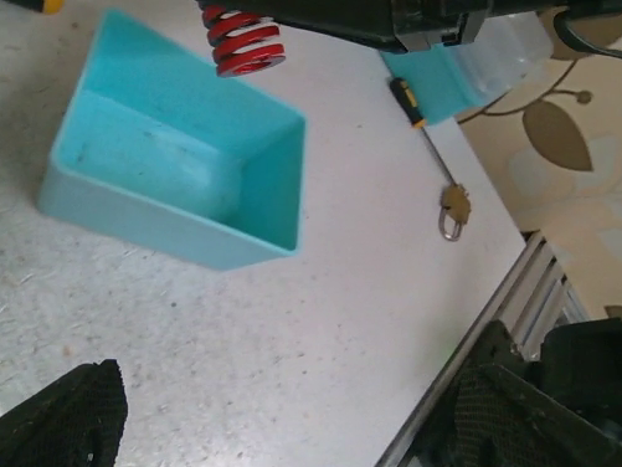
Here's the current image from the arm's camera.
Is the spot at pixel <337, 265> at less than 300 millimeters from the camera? no
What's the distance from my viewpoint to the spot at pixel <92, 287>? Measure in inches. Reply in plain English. Along the camera's viewing axis, the spot at pixel <92, 287> is 11.0 inches out.
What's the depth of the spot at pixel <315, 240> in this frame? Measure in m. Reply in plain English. Relative to the camera, the spot at pixel <315, 240> sits at a depth of 0.407 meters.
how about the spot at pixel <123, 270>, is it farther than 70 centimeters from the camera no
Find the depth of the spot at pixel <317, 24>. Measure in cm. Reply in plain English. In this image, the depth of the spot at pixel <317, 24> is roughly 15.9 centimeters.
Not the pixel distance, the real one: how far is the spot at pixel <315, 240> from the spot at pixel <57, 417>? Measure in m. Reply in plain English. The estimated distance from the spot at pixel <57, 417> to the spot at pixel <315, 240> is 0.341 meters.
